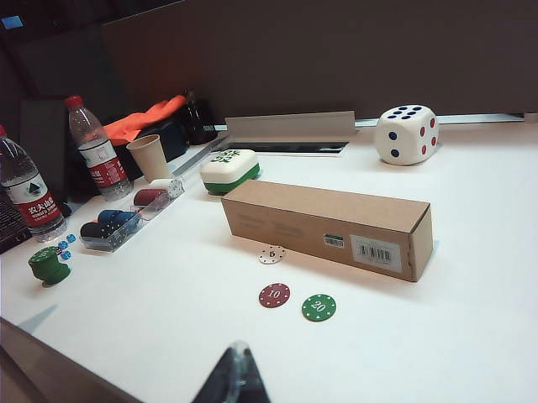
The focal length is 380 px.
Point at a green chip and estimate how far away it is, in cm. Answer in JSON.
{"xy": [319, 306], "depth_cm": 42.8}
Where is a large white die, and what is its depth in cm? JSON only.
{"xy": [405, 133], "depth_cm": 62.7}
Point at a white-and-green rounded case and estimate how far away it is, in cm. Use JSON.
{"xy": [229, 170], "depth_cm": 69.7}
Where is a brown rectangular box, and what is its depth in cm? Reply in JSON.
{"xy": [329, 225], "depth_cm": 46.2}
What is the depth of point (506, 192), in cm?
52.5
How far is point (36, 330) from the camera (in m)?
0.52
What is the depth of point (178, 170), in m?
0.89
